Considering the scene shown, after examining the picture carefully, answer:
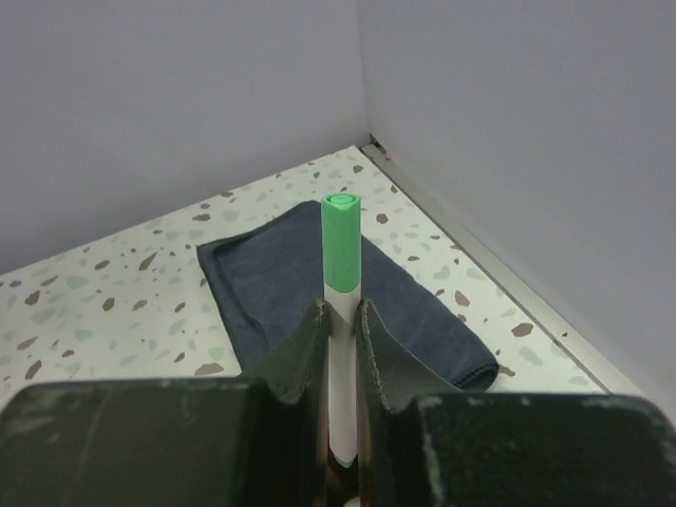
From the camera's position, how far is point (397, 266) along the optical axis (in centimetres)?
43.0

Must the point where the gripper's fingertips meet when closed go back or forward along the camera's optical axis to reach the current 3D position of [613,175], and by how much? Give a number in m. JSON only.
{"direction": "forward", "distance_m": 0.140}

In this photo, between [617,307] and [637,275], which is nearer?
[637,275]

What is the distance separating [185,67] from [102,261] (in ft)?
0.859

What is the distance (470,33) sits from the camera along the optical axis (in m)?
0.367

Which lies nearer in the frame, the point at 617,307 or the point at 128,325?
the point at 617,307

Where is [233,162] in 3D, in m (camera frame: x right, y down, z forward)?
(-0.164, -0.142, 0.604)

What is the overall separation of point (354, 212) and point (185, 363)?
333 millimetres

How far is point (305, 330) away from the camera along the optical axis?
0.112m

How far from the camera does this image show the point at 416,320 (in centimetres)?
37.3

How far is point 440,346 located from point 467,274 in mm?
105

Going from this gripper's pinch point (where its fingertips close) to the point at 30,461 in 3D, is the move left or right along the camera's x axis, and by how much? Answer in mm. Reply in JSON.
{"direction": "left", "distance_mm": 22}

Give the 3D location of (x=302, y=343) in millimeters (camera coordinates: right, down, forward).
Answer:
(-11, 20, 101)

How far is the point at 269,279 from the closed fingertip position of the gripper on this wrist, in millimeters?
302

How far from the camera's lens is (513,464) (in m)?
0.030

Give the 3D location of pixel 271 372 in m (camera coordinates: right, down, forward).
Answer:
(-0.015, 0.022, 0.083)

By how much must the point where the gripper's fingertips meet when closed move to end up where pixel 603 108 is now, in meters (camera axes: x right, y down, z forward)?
(0.175, -0.120, 0.127)

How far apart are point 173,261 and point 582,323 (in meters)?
0.444

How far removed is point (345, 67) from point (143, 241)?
36.7cm

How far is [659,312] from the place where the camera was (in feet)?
0.974

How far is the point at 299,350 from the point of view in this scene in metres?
0.096

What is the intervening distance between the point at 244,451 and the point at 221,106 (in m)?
0.584

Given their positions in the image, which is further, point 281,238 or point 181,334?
point 281,238

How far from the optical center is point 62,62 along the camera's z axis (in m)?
0.451

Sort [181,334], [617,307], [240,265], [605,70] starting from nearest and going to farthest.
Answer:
[605,70]
[617,307]
[181,334]
[240,265]

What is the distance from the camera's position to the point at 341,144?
66.1cm

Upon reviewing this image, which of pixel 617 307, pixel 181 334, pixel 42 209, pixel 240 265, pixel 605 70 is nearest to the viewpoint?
pixel 605 70
